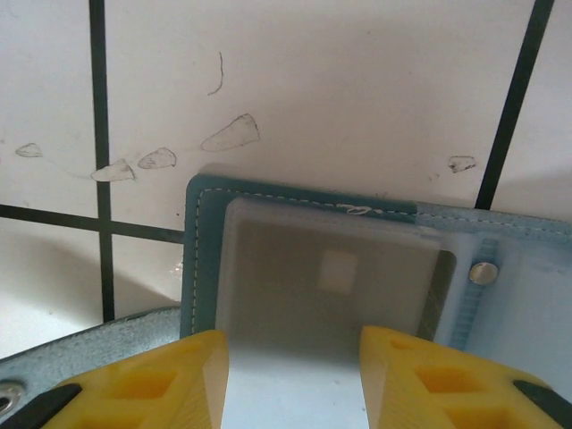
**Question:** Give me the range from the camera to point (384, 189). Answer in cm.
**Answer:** about 9.0cm

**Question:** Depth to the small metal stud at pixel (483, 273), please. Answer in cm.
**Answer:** about 8.6cm

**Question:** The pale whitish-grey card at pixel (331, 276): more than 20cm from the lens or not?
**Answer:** no

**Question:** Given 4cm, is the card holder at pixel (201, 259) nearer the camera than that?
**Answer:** no

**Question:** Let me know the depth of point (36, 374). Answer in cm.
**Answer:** about 9.1cm

